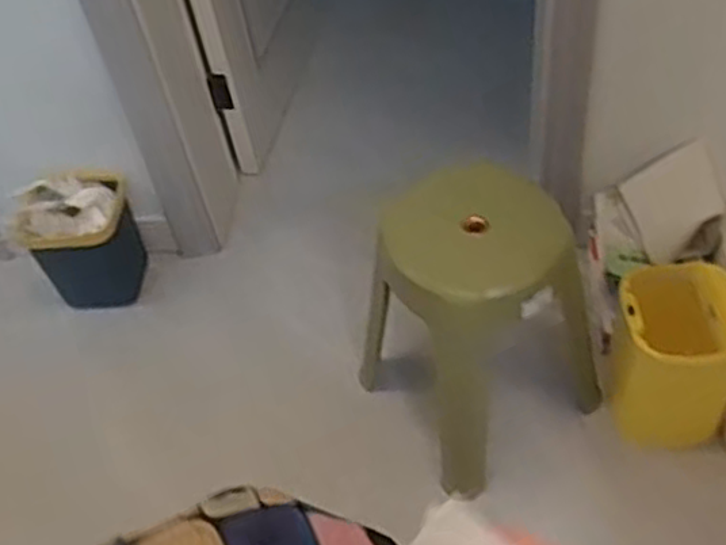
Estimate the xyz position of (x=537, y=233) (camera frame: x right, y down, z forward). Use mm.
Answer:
(298, -66, 1389)

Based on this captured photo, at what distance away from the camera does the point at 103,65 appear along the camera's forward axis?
177.2cm

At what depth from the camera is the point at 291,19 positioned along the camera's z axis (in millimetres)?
2440

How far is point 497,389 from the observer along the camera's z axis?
177.8cm

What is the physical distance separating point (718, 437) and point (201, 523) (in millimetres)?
1492

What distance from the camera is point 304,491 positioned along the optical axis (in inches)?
77.37

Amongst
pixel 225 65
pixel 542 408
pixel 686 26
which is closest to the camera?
pixel 686 26

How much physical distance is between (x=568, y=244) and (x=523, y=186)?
0.427ft

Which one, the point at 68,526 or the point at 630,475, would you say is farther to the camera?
the point at 68,526

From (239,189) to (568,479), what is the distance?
1179mm

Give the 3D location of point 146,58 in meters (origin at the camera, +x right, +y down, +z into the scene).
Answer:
(-0.423, -0.427, 1.732)

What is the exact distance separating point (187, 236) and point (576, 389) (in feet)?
3.155

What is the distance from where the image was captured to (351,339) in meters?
1.962

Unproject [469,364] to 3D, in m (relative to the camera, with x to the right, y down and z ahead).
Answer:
(0.182, 0.155, 1.397)

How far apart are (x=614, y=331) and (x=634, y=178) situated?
0.397m

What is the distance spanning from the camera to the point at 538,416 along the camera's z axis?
175.2cm

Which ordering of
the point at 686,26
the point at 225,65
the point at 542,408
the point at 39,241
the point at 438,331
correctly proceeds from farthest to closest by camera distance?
the point at 225,65 → the point at 39,241 → the point at 542,408 → the point at 686,26 → the point at 438,331

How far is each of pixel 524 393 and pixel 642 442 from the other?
0.266 m

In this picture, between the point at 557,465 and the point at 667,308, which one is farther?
the point at 557,465

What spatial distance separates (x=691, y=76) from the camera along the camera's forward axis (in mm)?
1648

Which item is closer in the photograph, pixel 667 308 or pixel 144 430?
pixel 667 308

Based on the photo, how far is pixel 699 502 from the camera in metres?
1.567

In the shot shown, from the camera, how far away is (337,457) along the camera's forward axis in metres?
1.980
